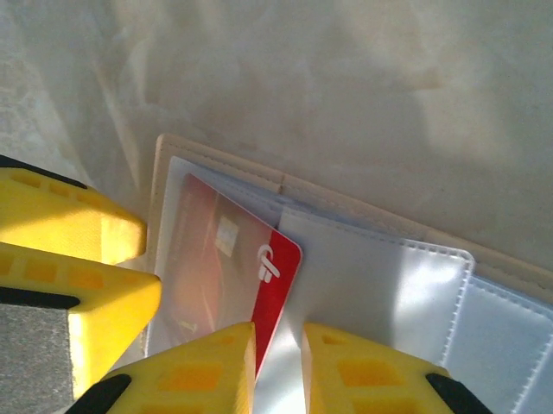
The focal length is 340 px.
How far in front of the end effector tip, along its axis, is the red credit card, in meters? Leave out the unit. 0.022
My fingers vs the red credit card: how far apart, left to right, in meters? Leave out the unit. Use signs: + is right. -0.015
